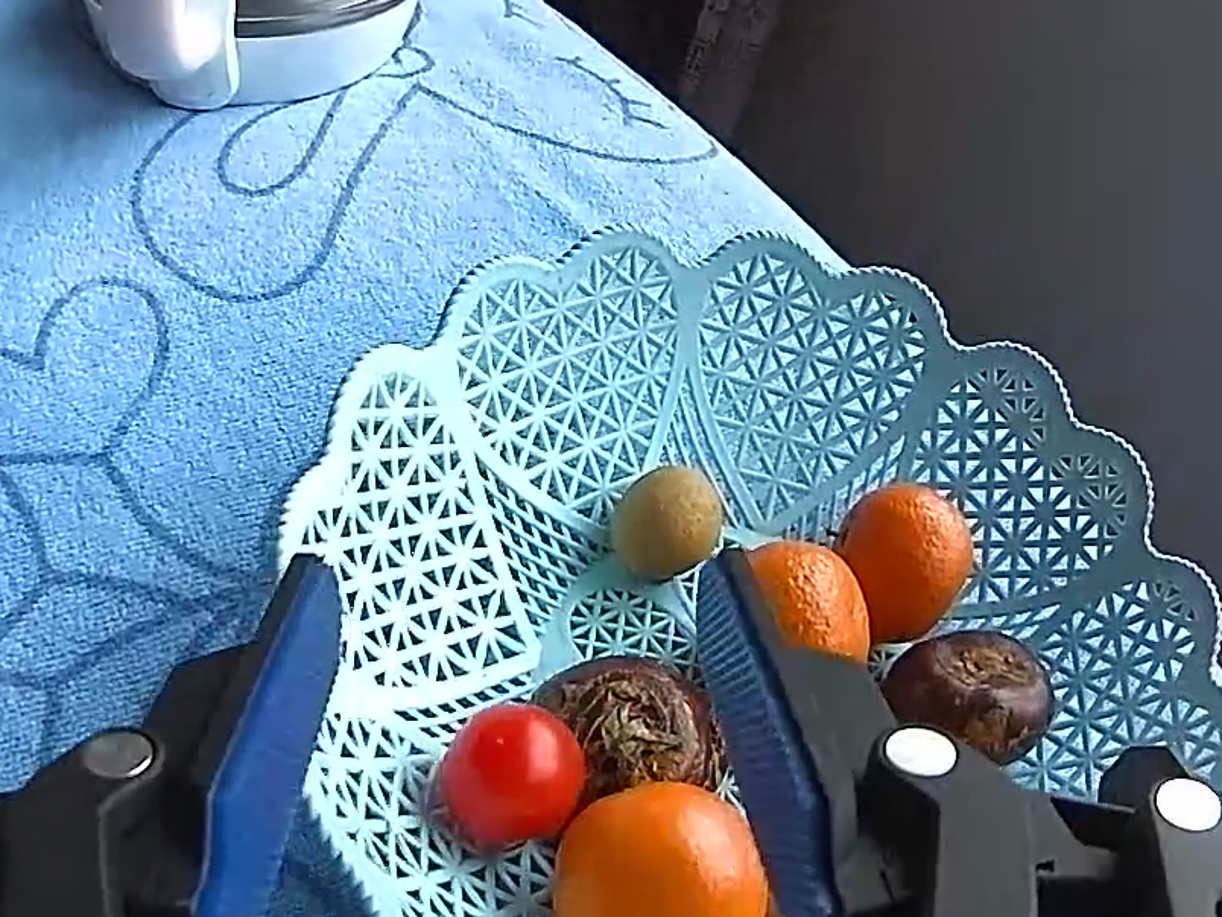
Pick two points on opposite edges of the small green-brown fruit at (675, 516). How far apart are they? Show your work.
Real size ≈ 2.9 cm
Edge pixels: (616, 559), (715, 488)
Apparent size = √((715 - 616)² + (559 - 488)²) = 122 px
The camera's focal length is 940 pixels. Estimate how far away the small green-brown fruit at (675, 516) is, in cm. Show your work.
Depth = focal length × real size / apparent size = 940 × 2.9 / 122 = 22.3 cm
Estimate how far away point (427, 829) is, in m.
0.146
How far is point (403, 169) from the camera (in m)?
0.324
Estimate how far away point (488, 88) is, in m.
0.377
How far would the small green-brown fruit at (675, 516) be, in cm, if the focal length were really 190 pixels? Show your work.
Depth = focal length × real size / apparent size = 190 × 2.9 / 122 = 4.5 cm
